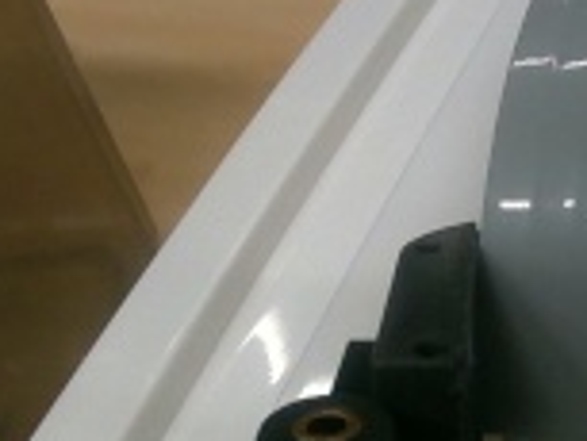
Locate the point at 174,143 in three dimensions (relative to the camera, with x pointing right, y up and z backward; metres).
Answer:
(-0.038, 0.026, -0.302)

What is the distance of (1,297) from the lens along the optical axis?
10.91 inches

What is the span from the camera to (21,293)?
0.276 metres

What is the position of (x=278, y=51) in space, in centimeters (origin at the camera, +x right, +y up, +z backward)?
(-0.4, 6.2, -32.1)

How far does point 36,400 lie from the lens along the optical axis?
246mm

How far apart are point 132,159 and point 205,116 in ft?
0.093

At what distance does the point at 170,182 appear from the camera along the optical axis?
29.0cm

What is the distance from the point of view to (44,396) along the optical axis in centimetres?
24.6

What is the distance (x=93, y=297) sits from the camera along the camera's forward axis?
0.874 ft

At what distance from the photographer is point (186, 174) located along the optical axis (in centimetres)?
29.0

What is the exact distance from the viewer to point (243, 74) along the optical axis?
317 millimetres

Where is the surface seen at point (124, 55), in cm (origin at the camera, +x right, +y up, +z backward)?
(-6.2, 6.3, -34.6)

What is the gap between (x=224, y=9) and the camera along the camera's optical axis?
1.147 feet
